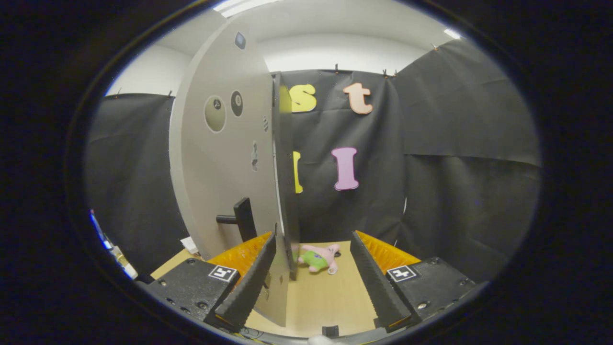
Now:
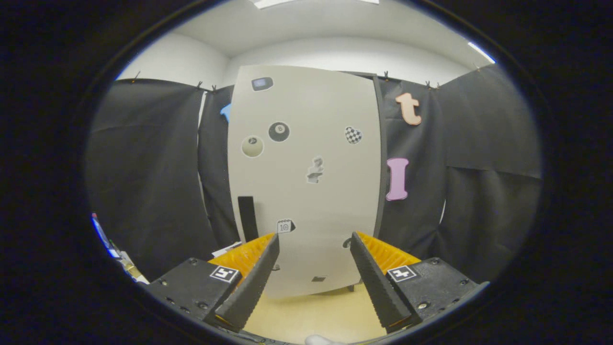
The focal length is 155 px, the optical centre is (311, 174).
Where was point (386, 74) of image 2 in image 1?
[336, 66]
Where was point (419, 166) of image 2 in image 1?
[371, 155]
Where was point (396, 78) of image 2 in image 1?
[347, 69]
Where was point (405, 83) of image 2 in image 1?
[357, 74]
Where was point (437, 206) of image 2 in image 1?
[399, 196]
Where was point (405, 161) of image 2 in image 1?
[353, 150]
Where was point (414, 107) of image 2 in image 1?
[365, 96]
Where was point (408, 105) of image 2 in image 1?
[358, 94]
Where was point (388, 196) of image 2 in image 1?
[336, 186]
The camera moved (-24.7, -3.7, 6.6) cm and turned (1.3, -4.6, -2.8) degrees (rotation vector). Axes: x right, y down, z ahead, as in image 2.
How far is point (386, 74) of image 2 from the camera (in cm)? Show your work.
In image 1: (336, 66)
Lens distortion: too large to triangulate
Depth by eye: about 77.4 cm
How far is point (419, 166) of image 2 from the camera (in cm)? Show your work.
In image 1: (371, 155)
Lens distortion: too large to triangulate
Depth by eye: about 81.4 cm
